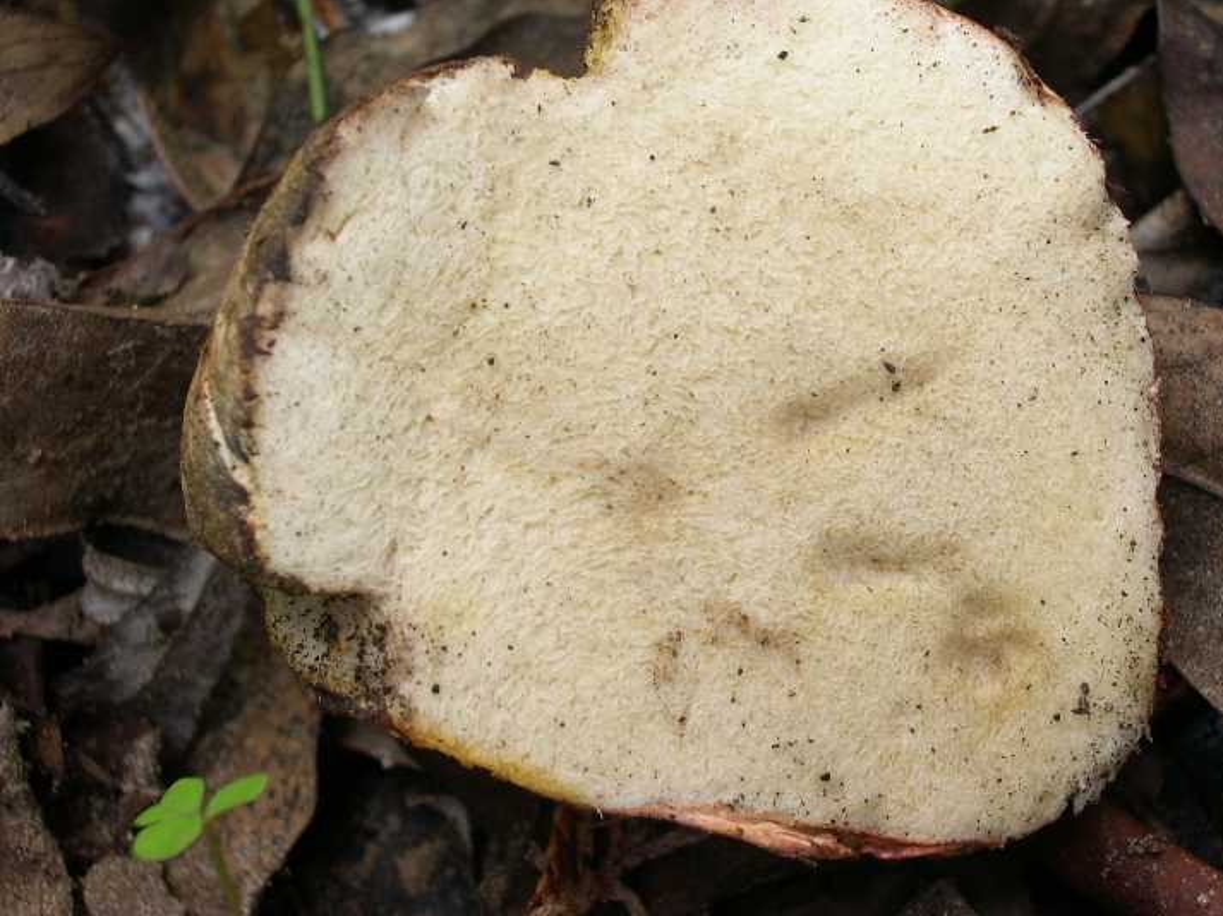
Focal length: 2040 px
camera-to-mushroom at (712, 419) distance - 8.2 inches
